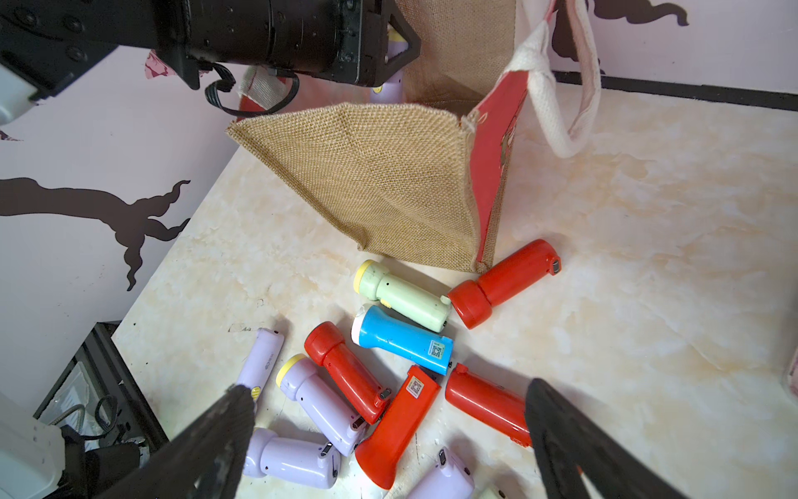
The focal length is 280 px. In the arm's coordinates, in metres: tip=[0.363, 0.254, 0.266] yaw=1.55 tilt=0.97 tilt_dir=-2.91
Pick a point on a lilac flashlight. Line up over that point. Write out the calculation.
Lilac flashlight: at (263, 359)
Where the gripper would land: (464, 393)
Gap right in the image ≈ -0.264 m
Gap up in the image ≈ 0.037 m
Image right, in the arm's axes = (cos(yaw), sin(yaw)) = (cos(1.55), sin(1.55)) = (0.021, 1.000)
Image up, in the arm's axes = (-sin(yaw), cos(yaw)) = (-1.000, 0.021)
Move = gap right × image right + gap up × image up = -0.264 × (0.021, 1.000) + 0.037 × (-1.000, 0.021) = (-0.043, -0.263) m
Target = tip + move = (0.363, 0.254) + (-0.043, -0.263) = (0.320, -0.009) m
Length of the move = √((-0.043)² + (-0.263)²) = 0.266 m
Lined up to begin with (within 0.02 m)? 0.266 ≥ 0.02, so no
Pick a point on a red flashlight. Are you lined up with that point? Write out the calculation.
Red flashlight: at (487, 406)
Where the gripper would land: (464, 393)
Gap right in the image ≈ 0.021 m
Gap up in the image ≈ -0.010 m
Image right, in the arm's axes = (cos(yaw), sin(yaw)) = (cos(1.55), sin(1.55)) = (0.021, 1.000)
Image up, in the arm's axes = (-sin(yaw), cos(yaw)) = (-1.000, 0.021)
Move = gap right × image right + gap up × image up = 0.021 × (0.021, 1.000) + (-0.010) × (-1.000, 0.021) = (0.010, 0.021) m
Target = tip + move = (0.363, 0.254) + (0.010, 0.021) = (0.373, 0.275) m
Length of the move = √(0.010² + 0.021²) = 0.023 m
Lined up (within 0.02 m)? 0.023 ≥ 0.02, so no
